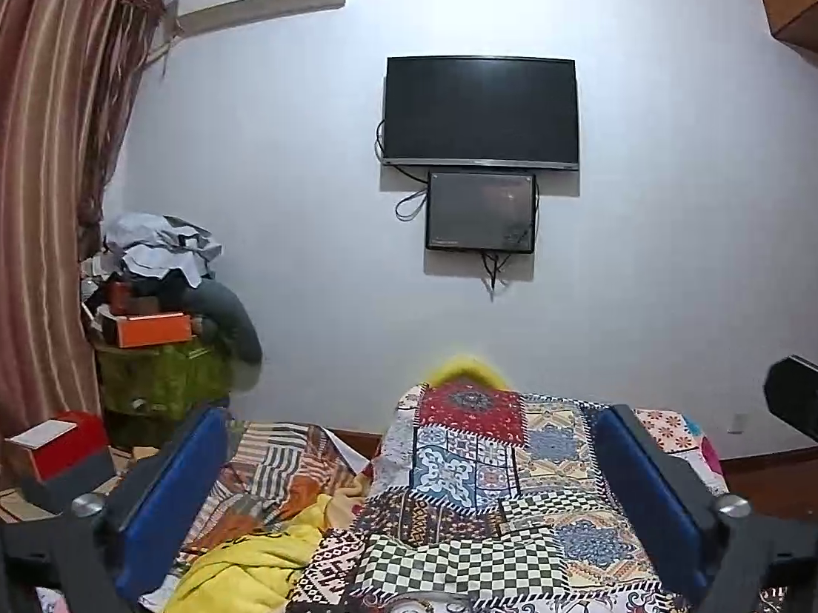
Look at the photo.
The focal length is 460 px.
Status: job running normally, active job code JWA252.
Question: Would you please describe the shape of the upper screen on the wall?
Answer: The upper screen is a wide rectangle.

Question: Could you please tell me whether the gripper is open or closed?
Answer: It is open

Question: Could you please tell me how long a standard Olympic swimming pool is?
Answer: 50 metres

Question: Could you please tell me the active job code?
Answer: JWA252

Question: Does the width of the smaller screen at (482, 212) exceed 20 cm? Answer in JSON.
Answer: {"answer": true}

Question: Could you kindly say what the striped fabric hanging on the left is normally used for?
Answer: Covering a window

